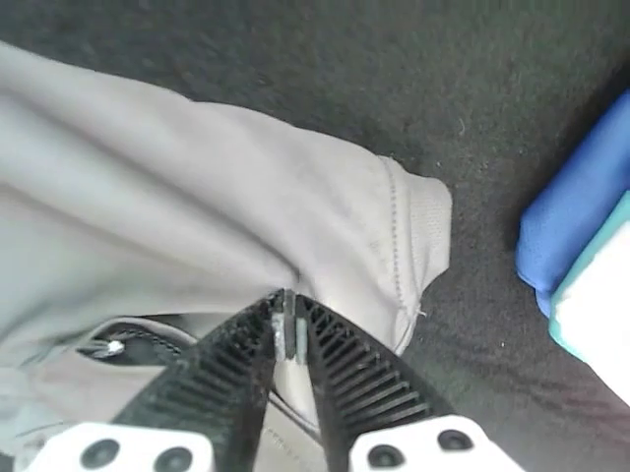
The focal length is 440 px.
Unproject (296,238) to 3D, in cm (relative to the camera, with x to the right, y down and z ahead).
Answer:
(-1.1, 0.1, 14.8)

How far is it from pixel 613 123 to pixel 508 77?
0.041 meters

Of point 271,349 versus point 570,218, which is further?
point 570,218

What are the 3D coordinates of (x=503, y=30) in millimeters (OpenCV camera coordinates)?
(63, -74, 160)

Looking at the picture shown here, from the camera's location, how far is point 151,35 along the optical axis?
15.5 centimetres

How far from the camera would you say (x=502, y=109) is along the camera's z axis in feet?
0.551

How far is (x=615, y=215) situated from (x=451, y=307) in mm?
70

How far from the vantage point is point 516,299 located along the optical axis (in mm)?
190

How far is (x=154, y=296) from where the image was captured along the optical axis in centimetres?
15.8

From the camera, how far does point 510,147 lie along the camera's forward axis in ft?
0.564

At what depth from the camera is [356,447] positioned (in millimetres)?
75

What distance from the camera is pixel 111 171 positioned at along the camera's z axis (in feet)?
0.477

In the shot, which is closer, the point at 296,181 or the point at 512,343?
the point at 296,181

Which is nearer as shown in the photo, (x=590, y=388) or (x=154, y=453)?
(x=154, y=453)

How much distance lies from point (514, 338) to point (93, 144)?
0.595 feet

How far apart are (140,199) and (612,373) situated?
17.0 centimetres

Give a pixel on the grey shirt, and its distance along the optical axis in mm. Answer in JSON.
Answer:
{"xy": [198, 217], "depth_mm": 148}

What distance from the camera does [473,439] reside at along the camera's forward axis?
0.253 ft
